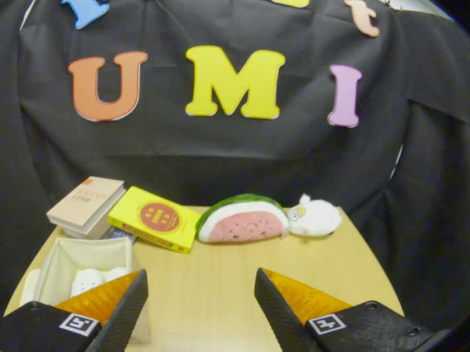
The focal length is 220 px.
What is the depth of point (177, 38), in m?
0.608
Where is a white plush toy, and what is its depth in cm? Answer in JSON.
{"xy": [315, 215], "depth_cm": 61.6}
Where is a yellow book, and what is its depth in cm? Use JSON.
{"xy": [148, 215], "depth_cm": 61.8}
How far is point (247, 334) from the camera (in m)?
0.345
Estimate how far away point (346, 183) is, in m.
0.900
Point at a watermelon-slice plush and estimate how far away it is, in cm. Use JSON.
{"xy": [246, 217], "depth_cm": 60.3}
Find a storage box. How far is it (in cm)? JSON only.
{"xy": [77, 254], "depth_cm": 43.8}
